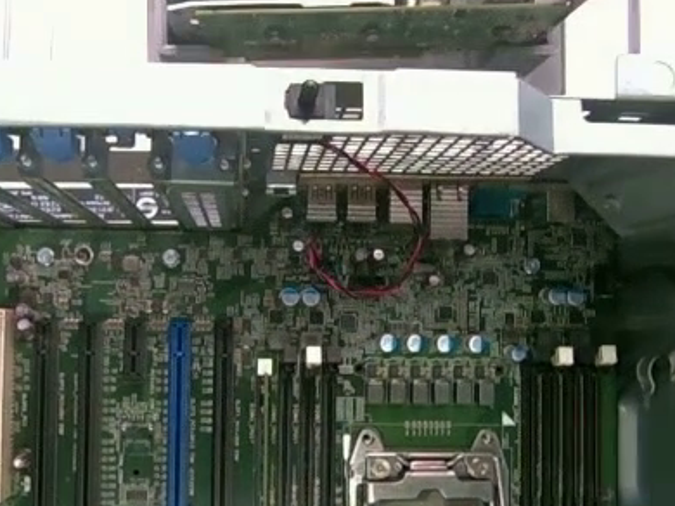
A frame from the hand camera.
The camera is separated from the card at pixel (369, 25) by 0.281 metres.
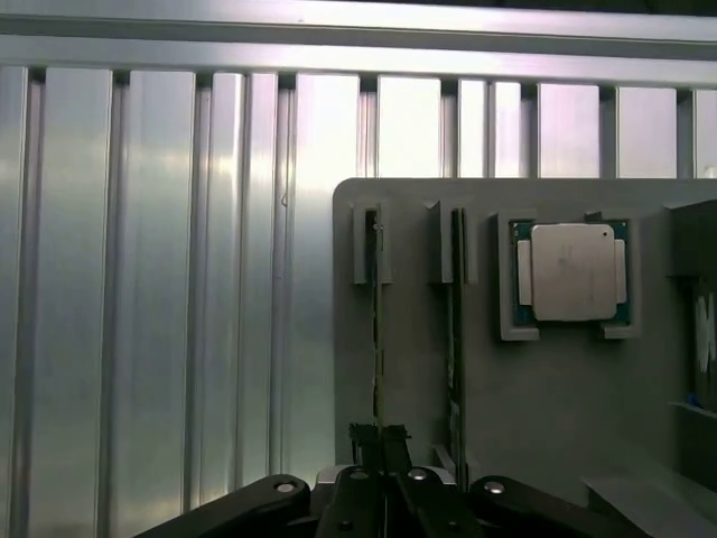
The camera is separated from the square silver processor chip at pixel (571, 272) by 0.193 metres.
